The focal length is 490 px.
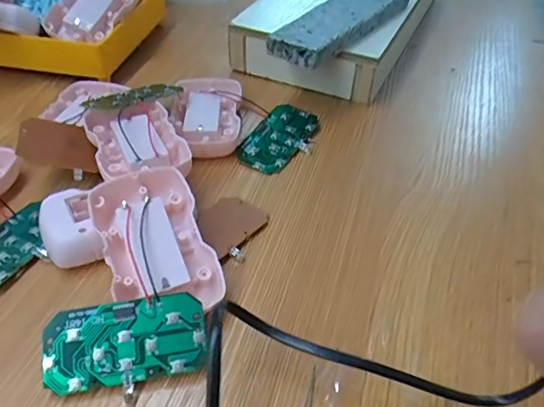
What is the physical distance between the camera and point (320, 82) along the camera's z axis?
1.354 ft

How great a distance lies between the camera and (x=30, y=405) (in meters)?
0.221

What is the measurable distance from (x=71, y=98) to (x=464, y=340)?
0.333 m

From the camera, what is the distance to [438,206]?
0.326m

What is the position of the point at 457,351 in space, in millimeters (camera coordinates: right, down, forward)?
(92, 73, 242)

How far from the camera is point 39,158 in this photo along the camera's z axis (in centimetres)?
32.2

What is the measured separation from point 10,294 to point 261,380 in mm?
145

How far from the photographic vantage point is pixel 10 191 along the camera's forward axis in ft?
1.081

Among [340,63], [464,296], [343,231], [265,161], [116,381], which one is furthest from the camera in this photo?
[340,63]

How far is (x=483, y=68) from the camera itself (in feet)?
1.485

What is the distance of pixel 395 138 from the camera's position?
388 mm

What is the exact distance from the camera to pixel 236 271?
28.1cm

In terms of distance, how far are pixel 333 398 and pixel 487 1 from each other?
637 mm

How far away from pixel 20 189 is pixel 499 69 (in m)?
0.418

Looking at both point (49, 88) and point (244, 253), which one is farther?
point (49, 88)

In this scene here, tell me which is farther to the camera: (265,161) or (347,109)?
(347,109)

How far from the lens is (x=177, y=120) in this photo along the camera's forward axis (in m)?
0.366

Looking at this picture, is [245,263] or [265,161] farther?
[265,161]

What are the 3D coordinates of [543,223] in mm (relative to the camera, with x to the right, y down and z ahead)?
(172, 13, 309)

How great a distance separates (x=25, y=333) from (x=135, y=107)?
0.164 metres

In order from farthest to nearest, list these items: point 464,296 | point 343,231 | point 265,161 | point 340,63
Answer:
1. point 340,63
2. point 265,161
3. point 343,231
4. point 464,296

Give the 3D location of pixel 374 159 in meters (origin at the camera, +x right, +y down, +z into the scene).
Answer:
(0.077, -0.033, 0.368)

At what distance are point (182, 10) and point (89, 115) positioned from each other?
0.231m
